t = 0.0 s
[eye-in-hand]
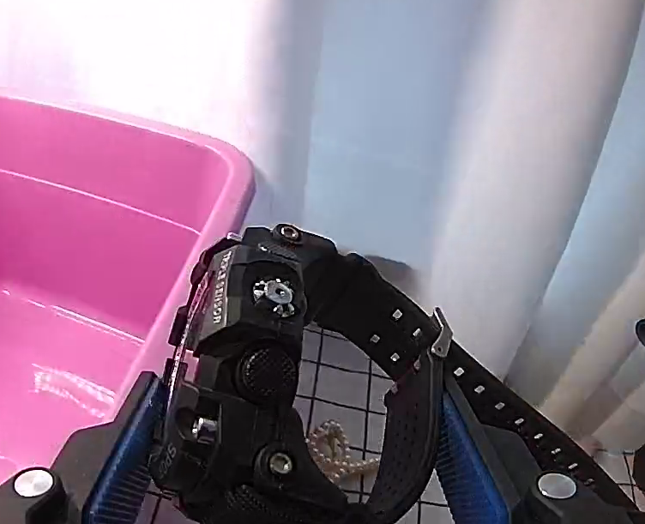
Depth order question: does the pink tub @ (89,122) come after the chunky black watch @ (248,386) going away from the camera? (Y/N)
Y

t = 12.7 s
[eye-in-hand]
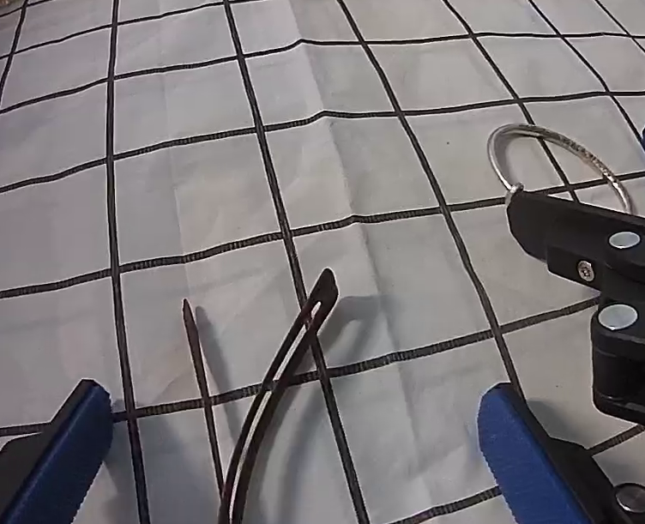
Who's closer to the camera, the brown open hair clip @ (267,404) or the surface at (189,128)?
the brown open hair clip @ (267,404)

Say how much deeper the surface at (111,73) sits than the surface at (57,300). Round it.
4 centimetres

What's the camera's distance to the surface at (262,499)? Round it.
11 centimetres

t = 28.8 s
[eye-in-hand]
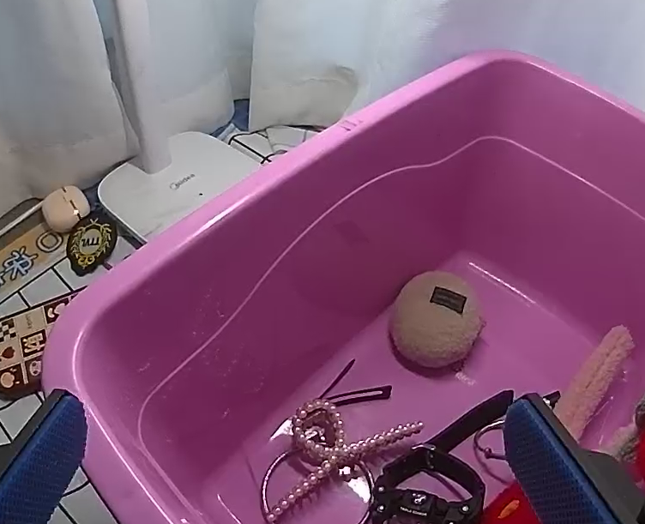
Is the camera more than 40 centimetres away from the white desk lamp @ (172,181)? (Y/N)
Y

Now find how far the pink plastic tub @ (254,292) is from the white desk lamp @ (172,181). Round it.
26 centimetres

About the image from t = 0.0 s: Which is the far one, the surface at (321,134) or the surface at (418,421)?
the surface at (321,134)

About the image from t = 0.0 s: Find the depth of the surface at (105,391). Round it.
37 centimetres

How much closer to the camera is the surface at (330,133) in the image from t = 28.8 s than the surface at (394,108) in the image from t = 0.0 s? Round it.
11 centimetres

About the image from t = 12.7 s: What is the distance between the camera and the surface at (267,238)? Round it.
14 centimetres

